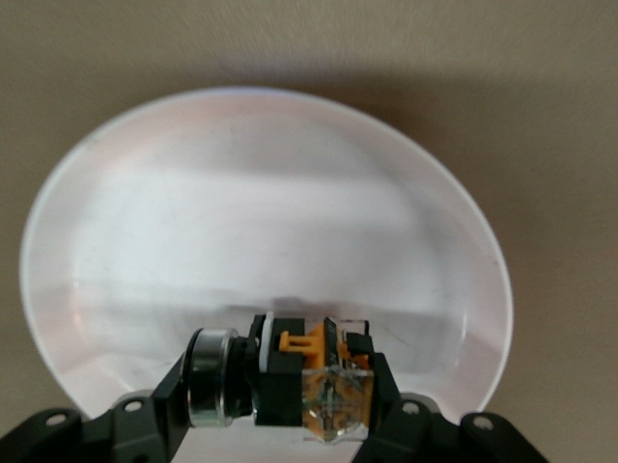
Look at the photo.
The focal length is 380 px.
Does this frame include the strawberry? No
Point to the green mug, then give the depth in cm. I can't find the green mug in this picture.
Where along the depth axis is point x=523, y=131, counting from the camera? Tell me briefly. Point x=523, y=131 sits about 11.7 cm away.
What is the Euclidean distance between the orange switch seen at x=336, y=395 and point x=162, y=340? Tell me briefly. 8.1 cm
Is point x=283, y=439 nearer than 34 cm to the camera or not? Yes
